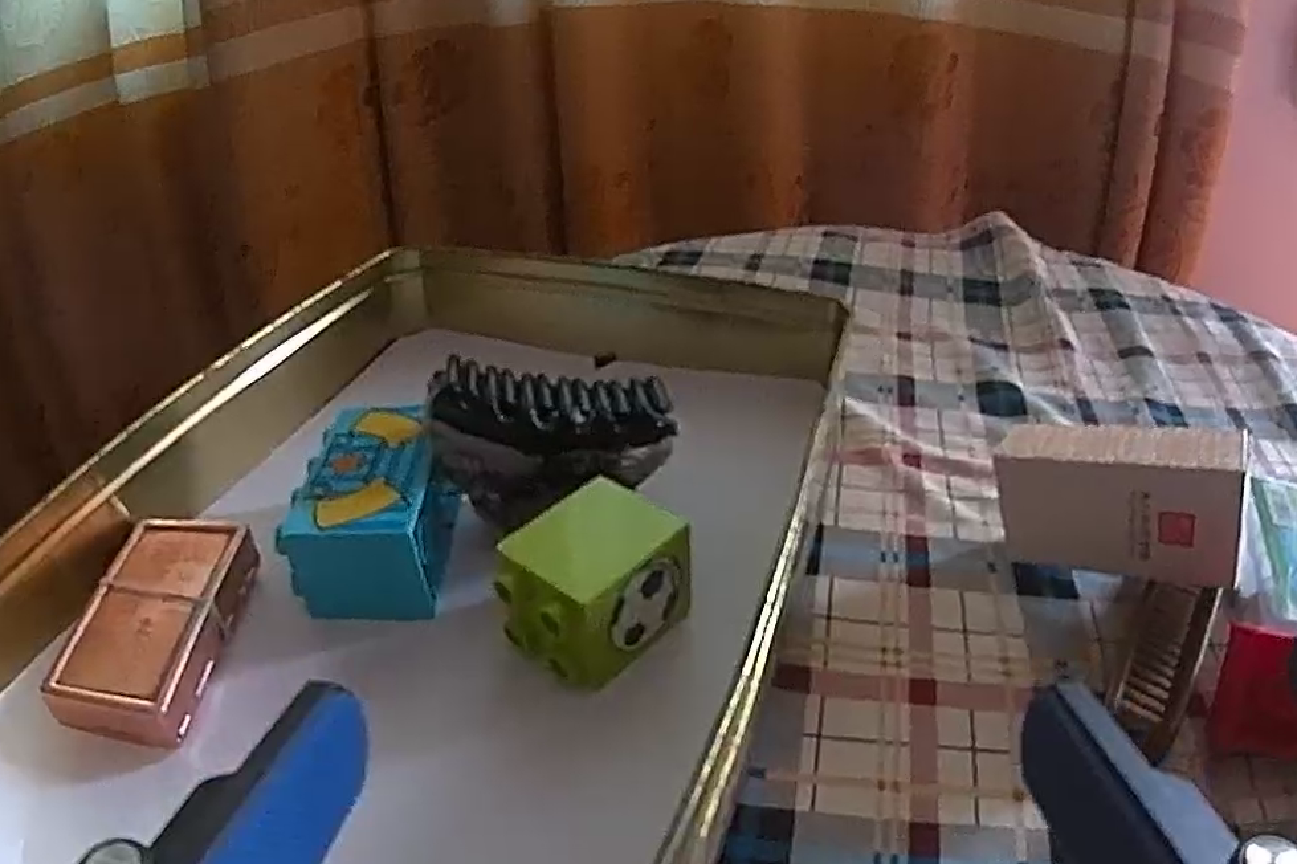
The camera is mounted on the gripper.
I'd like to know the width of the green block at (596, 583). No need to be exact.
5 centimeters
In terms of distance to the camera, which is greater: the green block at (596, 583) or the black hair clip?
the black hair clip
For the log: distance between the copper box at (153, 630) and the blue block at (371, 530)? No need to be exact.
7 centimeters
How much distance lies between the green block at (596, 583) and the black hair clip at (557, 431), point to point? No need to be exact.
5 centimeters
